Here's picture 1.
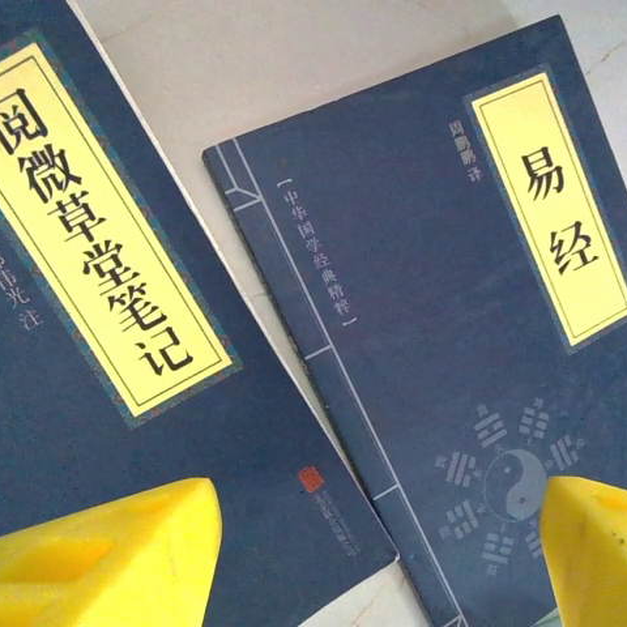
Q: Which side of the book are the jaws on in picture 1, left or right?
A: left
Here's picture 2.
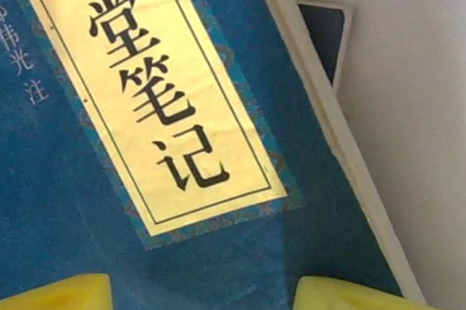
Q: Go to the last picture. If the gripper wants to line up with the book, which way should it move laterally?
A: left
